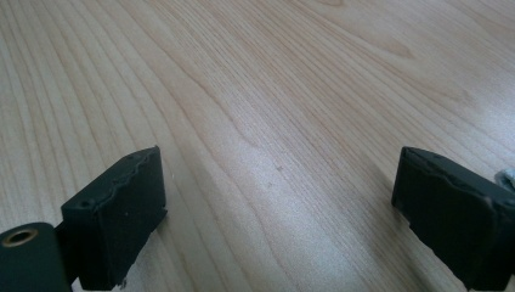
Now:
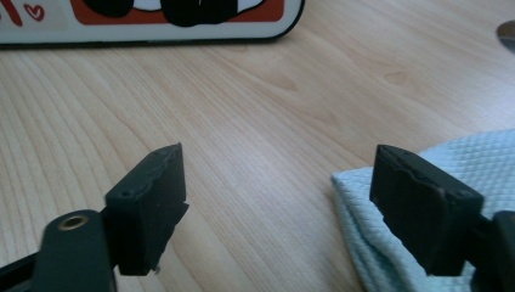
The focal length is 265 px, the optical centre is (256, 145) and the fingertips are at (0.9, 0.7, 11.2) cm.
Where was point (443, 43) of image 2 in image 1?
out of view
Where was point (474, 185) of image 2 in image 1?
out of view
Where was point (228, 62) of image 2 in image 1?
[322, 17]
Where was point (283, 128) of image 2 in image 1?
[402, 103]
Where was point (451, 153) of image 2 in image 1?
out of view
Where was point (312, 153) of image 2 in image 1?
[444, 138]
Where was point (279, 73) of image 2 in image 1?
[389, 36]
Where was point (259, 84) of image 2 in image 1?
[364, 47]
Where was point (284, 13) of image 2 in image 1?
out of view
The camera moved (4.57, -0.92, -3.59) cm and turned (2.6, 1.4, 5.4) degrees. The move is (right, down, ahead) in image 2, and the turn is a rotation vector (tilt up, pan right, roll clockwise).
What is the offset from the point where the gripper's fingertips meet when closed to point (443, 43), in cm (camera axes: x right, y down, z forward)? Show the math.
In image 1: out of view, so can't triangulate
Depth ≈ 19.1 cm
Right of the camera ≈ 13.7 cm
Down from the camera ≈ -7.5 cm
Offset = (right, down, depth) − fingertips = (13.7, -7.5, 19.1) − (0.9, 0.7, 11.2) = (12.8, -8.2, 7.9) cm
Between the fingers? no
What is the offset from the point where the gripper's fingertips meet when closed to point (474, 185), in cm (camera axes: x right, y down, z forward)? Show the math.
In image 1: out of view, so can't triangulate
Depth ≈ 11.6 cm
Right of the camera ≈ 9.7 cm
Down from the camera ≈ 1.7 cm
Offset = (right, down, depth) − fingertips = (9.7, 1.7, 11.6) − (0.9, 0.7, 11.2) = (8.8, 1.0, 0.4) cm
Between the fingers? no
